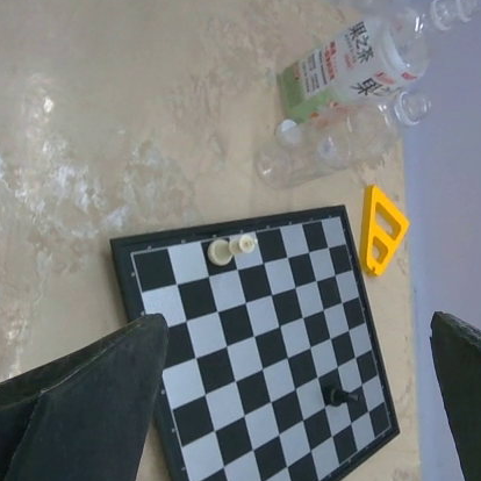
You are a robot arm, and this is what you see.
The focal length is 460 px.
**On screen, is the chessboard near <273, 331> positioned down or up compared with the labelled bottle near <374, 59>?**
down

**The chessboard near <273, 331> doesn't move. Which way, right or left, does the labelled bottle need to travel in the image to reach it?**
left

